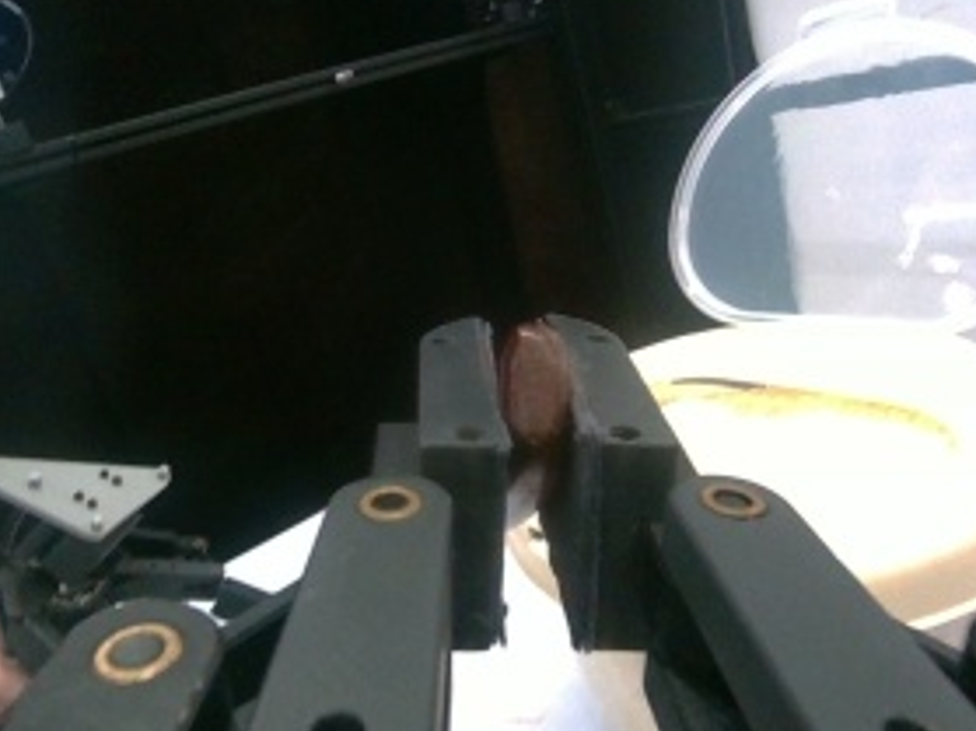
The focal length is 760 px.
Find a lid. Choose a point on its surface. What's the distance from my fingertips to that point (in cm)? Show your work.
Where the fingertips would meet: pixel (506, 382), depth ≈ 11.2 cm
Lid: pixel (872, 194), depth ≈ 31.4 cm
Ahead = object depth - fingertip depth = 31.4 - 11.2 = 20.2 cm
Right of the fingertips ≈ 16.8 cm
Down from the fingertips ≈ -6.6 cm
Total distance = √(ahead² + right² + down²) = √(20.2² + 16.8² + (-6.6)²) = 27.1 cm
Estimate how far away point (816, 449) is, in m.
0.296
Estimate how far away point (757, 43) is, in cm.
180.2
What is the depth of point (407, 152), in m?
1.441
